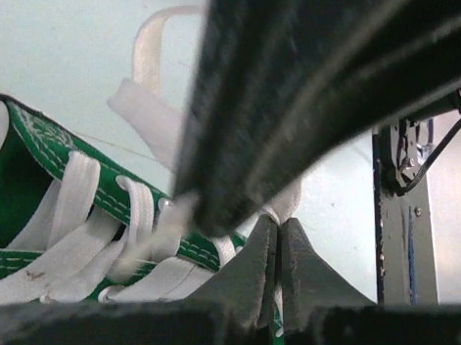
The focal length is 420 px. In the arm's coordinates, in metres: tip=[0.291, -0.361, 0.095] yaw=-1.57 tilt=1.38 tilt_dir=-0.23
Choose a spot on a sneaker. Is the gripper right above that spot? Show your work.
Sneaker: pixel (8, 213)
Spot straight below the gripper: (141, 255)
Gap right in the image ~ -0.071 m
Gap up in the image ~ -0.004 m
Image right, in the arm's axes = (cos(yaw), sin(yaw)) = (cos(-1.57), sin(-1.57)) = (0.001, -1.000)
Image up, in the arm's axes = (-sin(yaw), cos(yaw)) = (1.000, 0.001)
Move = gap right * image right + gap up * image up = -0.071 * (0.001, -1.000) + (-0.004) * (1.000, 0.001) = (-0.004, 0.071) m
Goal = tip + move = (0.291, -0.361) + (-0.004, 0.071) = (0.287, -0.290) m
Length of the move = sqrt((-0.004)**2 + 0.071**2) = 0.071 m
Lined up (within 0.02 m)? 0.071 >= 0.02, so no
